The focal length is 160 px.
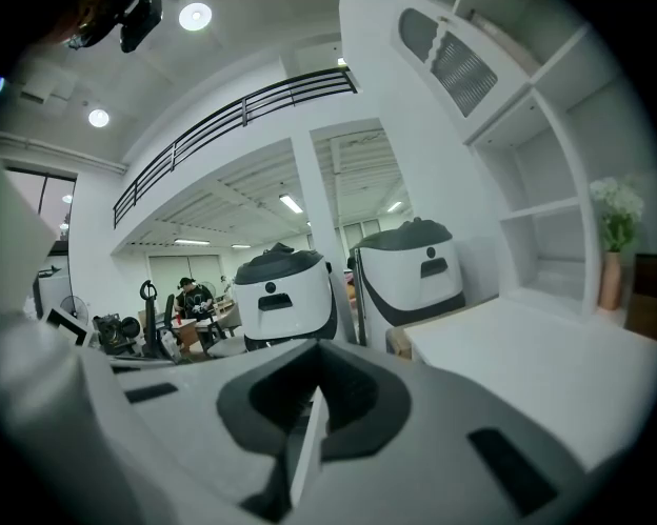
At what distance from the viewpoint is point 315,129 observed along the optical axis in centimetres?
140.3

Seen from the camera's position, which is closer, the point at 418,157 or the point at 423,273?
the point at 423,273

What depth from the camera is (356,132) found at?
1540 millimetres

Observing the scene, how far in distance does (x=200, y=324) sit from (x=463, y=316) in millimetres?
2565

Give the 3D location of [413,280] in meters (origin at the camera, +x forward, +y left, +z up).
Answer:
(0.688, -0.394, -0.083)

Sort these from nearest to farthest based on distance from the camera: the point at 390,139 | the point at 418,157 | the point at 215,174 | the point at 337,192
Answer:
the point at 418,157 < the point at 390,139 < the point at 215,174 < the point at 337,192

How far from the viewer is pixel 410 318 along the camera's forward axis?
0.688 metres

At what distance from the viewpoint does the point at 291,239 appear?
537.3cm

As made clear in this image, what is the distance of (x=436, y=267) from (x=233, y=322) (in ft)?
5.574

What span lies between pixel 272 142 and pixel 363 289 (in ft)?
5.741

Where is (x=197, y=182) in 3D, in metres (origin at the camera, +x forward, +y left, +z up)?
(1.532, 1.651, 1.022)

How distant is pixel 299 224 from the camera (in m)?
5.156

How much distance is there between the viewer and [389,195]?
449.2 centimetres

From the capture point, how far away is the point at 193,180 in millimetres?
1508

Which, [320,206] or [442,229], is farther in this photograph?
[320,206]

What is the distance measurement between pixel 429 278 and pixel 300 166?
1.475 meters

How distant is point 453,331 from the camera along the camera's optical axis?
315 millimetres

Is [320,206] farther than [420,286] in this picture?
Yes

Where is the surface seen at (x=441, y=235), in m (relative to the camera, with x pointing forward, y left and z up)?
(0.715, -0.581, 0.141)

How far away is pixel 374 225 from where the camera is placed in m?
5.308

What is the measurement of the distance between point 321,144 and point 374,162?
1287 mm

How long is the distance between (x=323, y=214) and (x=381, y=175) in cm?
274.3

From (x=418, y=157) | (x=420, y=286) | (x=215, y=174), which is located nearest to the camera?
(x=420, y=286)
